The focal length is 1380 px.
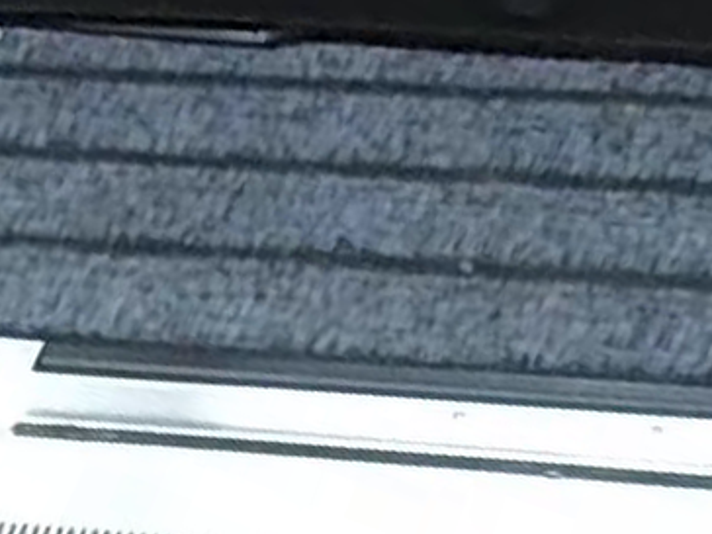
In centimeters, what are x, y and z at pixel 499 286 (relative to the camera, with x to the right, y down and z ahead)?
(4.2, 0.5, 39.6)

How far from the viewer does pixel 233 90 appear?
45.7cm

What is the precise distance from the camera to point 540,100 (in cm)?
43.7

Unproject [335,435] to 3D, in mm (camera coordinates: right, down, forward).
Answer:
(-5, 43, 362)

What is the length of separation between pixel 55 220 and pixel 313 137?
0.08 meters

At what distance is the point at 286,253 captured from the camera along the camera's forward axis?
0.41m

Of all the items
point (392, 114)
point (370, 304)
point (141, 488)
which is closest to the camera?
point (141, 488)

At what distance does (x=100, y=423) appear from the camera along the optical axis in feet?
1.22

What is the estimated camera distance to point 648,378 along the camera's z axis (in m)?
0.37

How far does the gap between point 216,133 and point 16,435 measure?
12.4 centimetres

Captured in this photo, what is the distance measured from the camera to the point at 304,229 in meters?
0.42

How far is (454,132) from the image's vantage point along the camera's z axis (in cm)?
43.3

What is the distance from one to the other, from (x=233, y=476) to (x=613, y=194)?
14.2cm

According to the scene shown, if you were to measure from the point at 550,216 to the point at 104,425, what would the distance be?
14.1 centimetres

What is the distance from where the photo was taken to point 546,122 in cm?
43.1

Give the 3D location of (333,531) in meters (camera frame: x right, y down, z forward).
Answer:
(-0.005, 0.065, 0.347)

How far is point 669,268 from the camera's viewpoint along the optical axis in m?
0.39

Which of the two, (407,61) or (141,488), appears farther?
(407,61)

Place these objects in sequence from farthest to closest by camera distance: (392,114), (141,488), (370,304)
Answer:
(392,114) > (370,304) > (141,488)

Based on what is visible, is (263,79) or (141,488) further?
(263,79)

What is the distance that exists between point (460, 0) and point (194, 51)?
10.1 cm

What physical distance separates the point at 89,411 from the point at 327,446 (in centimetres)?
6.5
